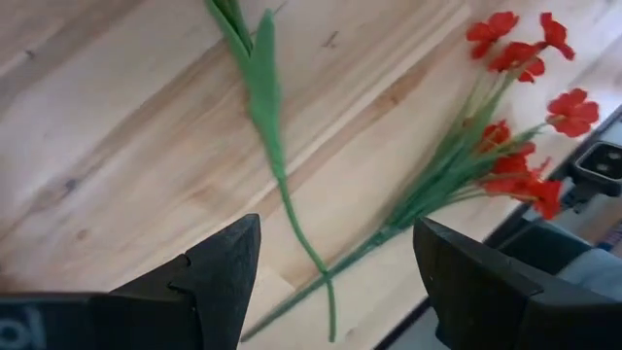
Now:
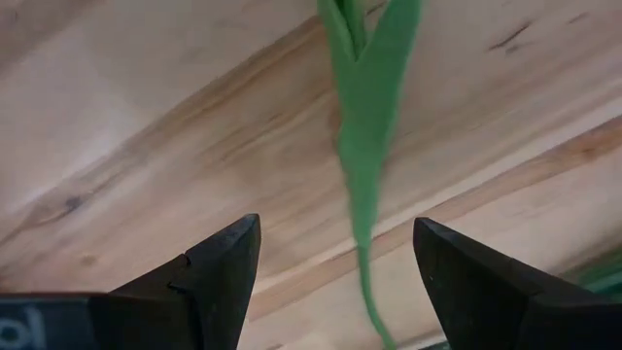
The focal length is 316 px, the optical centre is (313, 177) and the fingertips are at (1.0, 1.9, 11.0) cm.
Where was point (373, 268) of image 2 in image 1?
[293, 201]
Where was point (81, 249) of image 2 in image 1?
[76, 225]
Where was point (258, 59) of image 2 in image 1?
[193, 66]
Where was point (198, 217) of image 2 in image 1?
[168, 179]
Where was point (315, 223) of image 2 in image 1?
[247, 171]
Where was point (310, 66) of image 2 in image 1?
[224, 66]
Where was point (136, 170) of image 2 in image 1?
[121, 150]
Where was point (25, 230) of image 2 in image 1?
[31, 215]
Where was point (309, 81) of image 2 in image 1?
[226, 75]
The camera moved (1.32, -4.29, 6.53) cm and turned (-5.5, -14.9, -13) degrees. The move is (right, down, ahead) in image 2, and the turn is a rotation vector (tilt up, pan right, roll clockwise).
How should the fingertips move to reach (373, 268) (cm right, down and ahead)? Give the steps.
Same point in image 1: (293, 201)
Lens distortion: small
Without the rotation = (293, 201) rotated by (5.5, 14.9, 13) degrees = (374, 175)
Parallax in y = 175 - 268 = -93 px
Pixels from centre = 175 - 177 = -2 px
Depth = (focal length * move down - pixels from centre * move ahead) / parallax = (316 * (-4.29) - (-2) * 6.53) / (-93) = (-1355.64 - (-13.06)) / (-93) = -1342.58 / (-93) = 14.4 cm
Right of the camera = (x - centre x) * depth / focal length = (373 - 313) * 14.4 / 316 = 2.7 cm
Down from the camera = (y - centre y) * depth / focal length = (268 - 177) * 14.4 / 316 = 4.1 cm
From the fingertips = (right, down, depth) - fingertips = (2.7, 4.1, 14.4) - (1.0, 1.9, 11.0) = (1.7, 2.2, 3.4) cm
If I closed now, would that point be between the fingertips? no
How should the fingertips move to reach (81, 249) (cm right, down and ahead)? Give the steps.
Same point in image 1: (76, 225)
Lens distortion: small
Without the rotation = (76, 225) rotated by (5.5, 14.9, 13) degrees = (185, 152)
Parallax in x = 185 - 81 = 104 px
Pixels from centre = 185 - 313 = -128 px
Depth = (focal length * move right - pixels from centre * move ahead) / parallax = (316 * 1.32 - (-128) * 6.53) / 104 = (417.12 - (-835.84)) / 104 = 1252.96 / 104 = 12.0 cm
Right of the camera = (x - centre x) * depth / focal length = (81 - 313) * 12.0 / 316 = -8.8 cm
Down from the camera = (y - centre y) * depth / focal length = (249 - 177) * 12.0 / 316 = 2.7 cm
From the fingertips = (right, down, depth) - fingertips = (-8.8, 2.7, 12.0) - (1.0, 1.9, 11.0) = (-9.8, 0.8, 1.0) cm
If I closed now, would that point be between the fingertips? no
